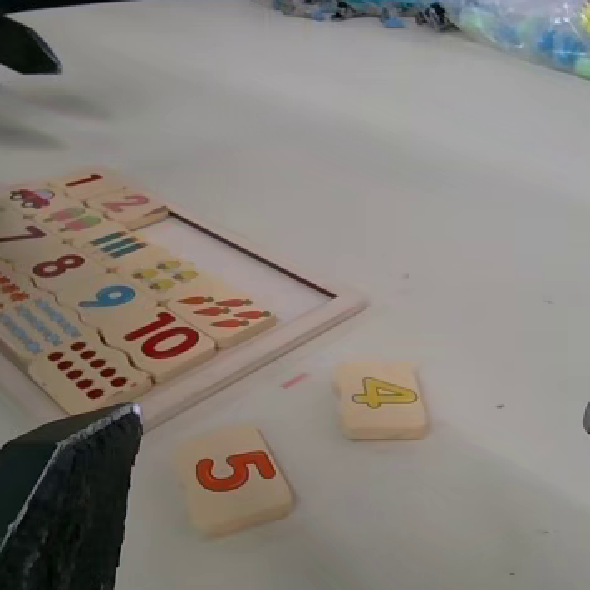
From the viewpoint of this photo, the puzzle board at (93, 296) is 25 cm away.
The number tile at (238, 491) has a width of 3 cm.
The camera sees the number tile at (238, 491) at a depth of 18 cm.
